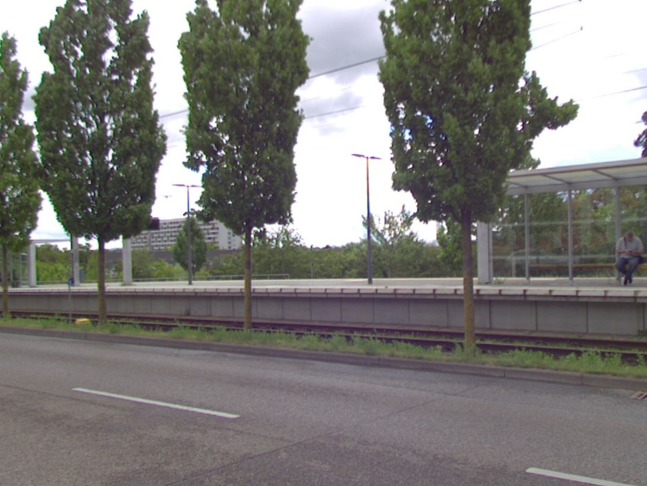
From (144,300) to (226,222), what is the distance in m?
13.7

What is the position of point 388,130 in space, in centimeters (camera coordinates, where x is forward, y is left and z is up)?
(1062, -108, 179)

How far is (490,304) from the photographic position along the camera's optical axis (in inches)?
632

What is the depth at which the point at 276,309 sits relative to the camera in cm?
2084

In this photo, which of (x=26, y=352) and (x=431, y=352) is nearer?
(x=431, y=352)

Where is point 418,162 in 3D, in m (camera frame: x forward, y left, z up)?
(9.90, -1.47, 1.19)

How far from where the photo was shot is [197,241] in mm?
47473

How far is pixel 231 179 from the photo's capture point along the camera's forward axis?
12889 mm

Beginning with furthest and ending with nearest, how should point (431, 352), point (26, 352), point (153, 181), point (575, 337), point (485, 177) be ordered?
point (153, 181) → point (575, 337) → point (26, 352) → point (431, 352) → point (485, 177)

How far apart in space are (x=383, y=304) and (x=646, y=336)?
6.87 meters

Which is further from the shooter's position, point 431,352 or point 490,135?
point 431,352

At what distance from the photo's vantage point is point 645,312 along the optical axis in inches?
541

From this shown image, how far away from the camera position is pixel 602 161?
46.6 ft

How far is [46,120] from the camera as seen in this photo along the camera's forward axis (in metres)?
16.8

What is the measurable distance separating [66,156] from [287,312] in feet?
25.8

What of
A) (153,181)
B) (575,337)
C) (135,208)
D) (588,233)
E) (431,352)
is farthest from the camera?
(588,233)

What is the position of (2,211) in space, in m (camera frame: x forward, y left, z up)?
(20.13, 9.88, 0.93)

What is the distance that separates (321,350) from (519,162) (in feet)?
14.0

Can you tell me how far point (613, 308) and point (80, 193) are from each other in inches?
507

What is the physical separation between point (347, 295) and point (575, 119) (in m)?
9.24

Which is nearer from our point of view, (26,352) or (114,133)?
(26,352)

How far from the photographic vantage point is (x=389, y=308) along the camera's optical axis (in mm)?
17953

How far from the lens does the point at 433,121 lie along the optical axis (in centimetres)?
979
